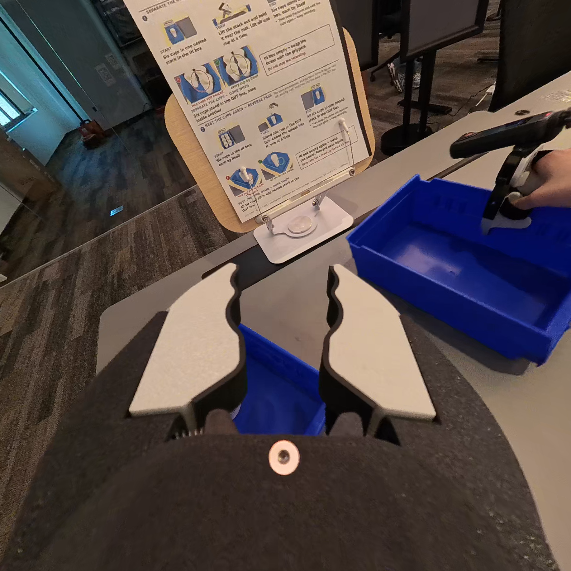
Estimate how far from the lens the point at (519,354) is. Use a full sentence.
The range from the camera to the point at (519,354) is 321 millimetres.
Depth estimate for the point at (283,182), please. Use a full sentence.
The camera sees the point at (283,182) at a depth of 459 millimetres.
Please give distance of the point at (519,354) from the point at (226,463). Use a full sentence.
A straight line from the point at (519,354) to the point at (226,463) would be 417 millimetres long.
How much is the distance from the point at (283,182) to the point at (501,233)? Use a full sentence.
Measured in 3D, the distance from the point at (283,182) to the point at (501,233) is 386 millimetres.
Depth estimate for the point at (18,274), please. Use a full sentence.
Judging by eye, the point at (18,274) is 2574 millimetres from the camera.
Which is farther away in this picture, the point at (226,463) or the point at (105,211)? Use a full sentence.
Between the point at (226,463) and the point at (105,211), the more distant from the lens is the point at (105,211).
